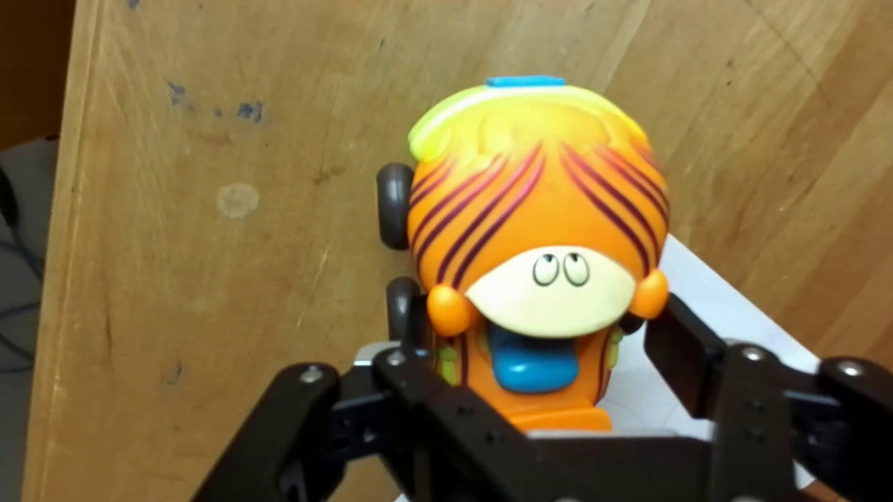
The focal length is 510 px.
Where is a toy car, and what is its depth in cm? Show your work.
Pixel: (525, 213)
Opposite edges: (411, 253), (660, 253)
Size in the image = 660 - 411 = 249 px
Physical size: about 6.9 cm
Depth = focal length * physical size / size in the image = 510 * 6.9 / 249 = 14.1 cm
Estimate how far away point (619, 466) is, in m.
0.089
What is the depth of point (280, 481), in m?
0.085
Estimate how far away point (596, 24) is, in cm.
19.3
